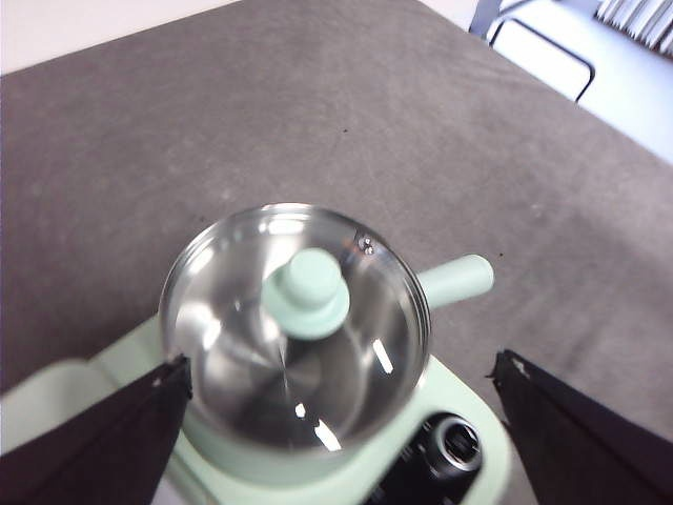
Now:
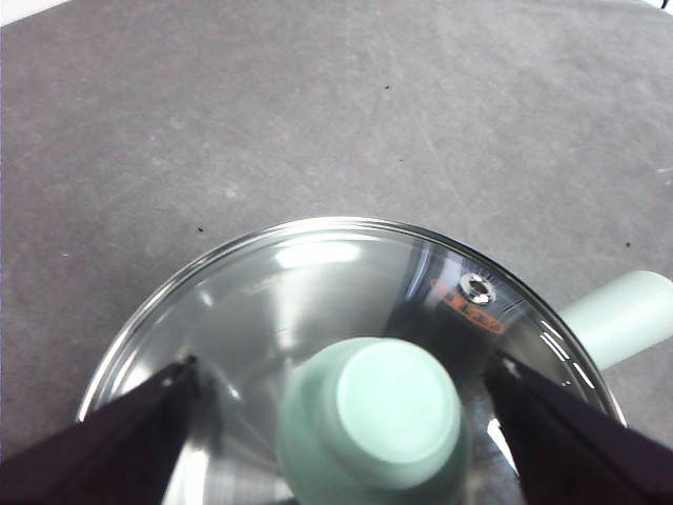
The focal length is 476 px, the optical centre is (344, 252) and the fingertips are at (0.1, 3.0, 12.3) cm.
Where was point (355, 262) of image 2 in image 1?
[307, 232]
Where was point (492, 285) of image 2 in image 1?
[376, 246]
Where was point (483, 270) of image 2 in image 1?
[372, 238]
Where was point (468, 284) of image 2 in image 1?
[363, 244]
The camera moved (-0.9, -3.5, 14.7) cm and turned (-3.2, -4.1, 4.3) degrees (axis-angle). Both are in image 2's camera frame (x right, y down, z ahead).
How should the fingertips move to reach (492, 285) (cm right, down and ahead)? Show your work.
Match in image 1: (376, 246)
Lens distortion: small
With the camera's turn undone = (376, 246) rotated by (3.2, 4.1, -4.3) degrees = (409, 216)
Disparity in x = 409 - 492 = -83 px
Pixels from centre = 409 - 344 = 65 px
Depth = (focal length × move right - pixels from centre × move ahead) / disparity = (476 × (-0.9) - 65 × 14.7) / (-83) = (-428.4 - 955.5) / (-83) = -1383.9 / (-83) = 16.7 cm
Right of the camera = (x - centre x) × depth / focal length = (492 - 344) × 16.7 / 476 = 5.2 cm
Down from the camera = (y - centre y) × depth / focal length = (285 - 252) × 16.7 / 476 = 1.2 cm
From the fingertips = (right, down, depth) - fingertips = (5.2, 1.2, 16.7) - (0.1, 3.0, 12.3) = (5.1, -1.8, 4.4) cm
Would the fingertips close on that exact spot? no
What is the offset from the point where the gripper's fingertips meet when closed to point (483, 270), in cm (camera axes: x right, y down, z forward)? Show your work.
Match in image 1: (372, 238)
Lens distortion: small
With the camera's turn undone = (372, 238) rotated by (3.2, 4.1, -4.3) degrees = (404, 208)
Disparity in x = 404 - 483 = -79 px
Pixels from centre = 404 - 344 = 60 px
Depth = (focal length × move right - pixels from centre × move ahead) / disparity = (476 × (-0.9) - 60 × 14.7) / (-79) = (-428.4 - 882) / (-79) = -1310.4 / (-79) = 16.6 cm
Right of the camera = (x - centre x) × depth / focal length = (483 - 344) × 16.6 / 476 = 4.8 cm
Down from the camera = (y - centre y) × depth / focal length = (270 - 252) × 16.6 / 476 = 0.6 cm
From the fingertips = (right, down, depth) - fingertips = (4.8, 0.6, 16.6) - (0.1, 3.0, 12.3) = (4.7, -2.4, 4.3) cm
Would the fingertips close on that exact spot? no
